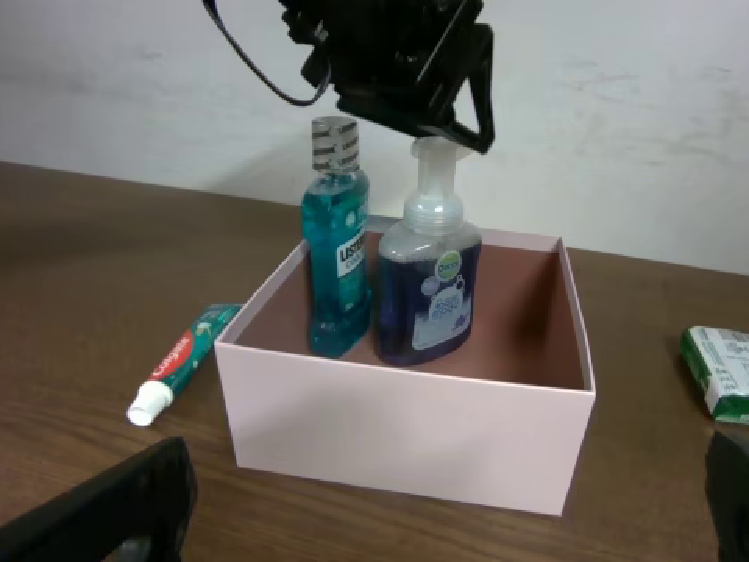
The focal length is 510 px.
If the teal mouthwash bottle seen at 336,200 should be pushed away from the toothpaste tube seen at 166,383, do the fingers go on its left or right side in the camera image?
=> left
When pixel columns are numbered from the left, which object has the smaller column index, the teal mouthwash bottle seen at 336,200 or the toothpaste tube?
=> the toothpaste tube
